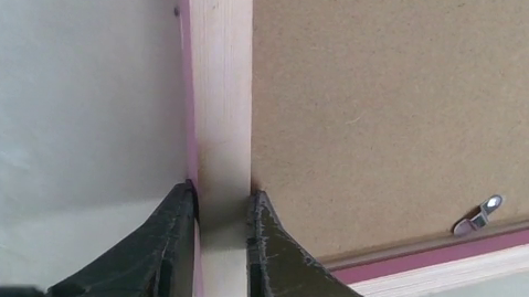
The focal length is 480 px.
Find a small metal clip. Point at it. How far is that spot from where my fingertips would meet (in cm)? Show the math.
Where the fingertips would meet: at (223, 198), depth ≈ 14.8 cm
Small metal clip: at (474, 221), depth ≈ 19.8 cm
Forward = object depth - fingertip depth = 19.8 - 14.8 = 5.0 cm
Right of the fingertips ≈ 10.2 cm
Down from the fingertips ≈ 1.8 cm
Distance = sqrt(forward^2 + right^2 + down^2) = sqrt(5.0^2 + 10.2^2 + 1.8^2) = 11.5 cm
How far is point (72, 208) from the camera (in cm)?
14.6
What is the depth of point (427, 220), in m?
0.192
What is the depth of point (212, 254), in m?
0.156
